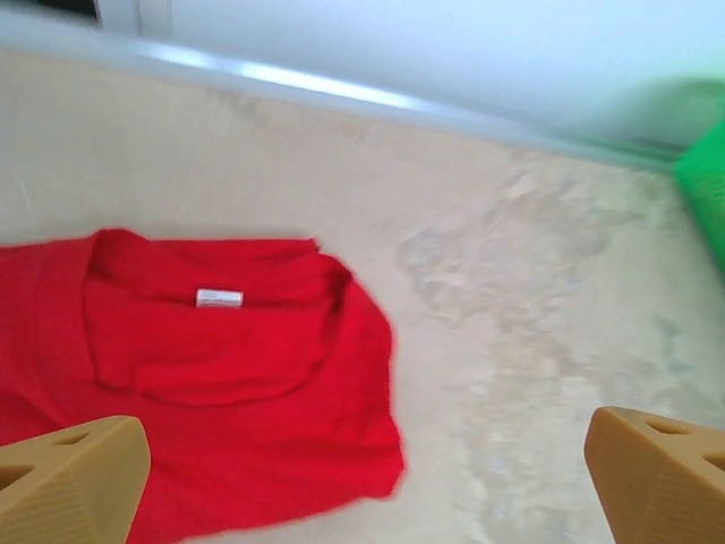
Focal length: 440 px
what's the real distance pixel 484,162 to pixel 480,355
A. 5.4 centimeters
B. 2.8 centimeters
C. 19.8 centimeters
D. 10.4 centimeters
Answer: C.
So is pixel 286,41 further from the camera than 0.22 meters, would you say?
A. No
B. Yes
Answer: B.
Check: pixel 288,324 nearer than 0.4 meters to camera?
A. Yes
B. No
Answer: A.
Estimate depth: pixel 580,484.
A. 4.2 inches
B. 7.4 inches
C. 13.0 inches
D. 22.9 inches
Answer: C.
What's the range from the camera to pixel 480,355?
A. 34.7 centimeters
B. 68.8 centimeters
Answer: A.
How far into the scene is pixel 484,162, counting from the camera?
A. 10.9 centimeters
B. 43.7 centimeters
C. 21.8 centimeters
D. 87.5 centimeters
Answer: B.
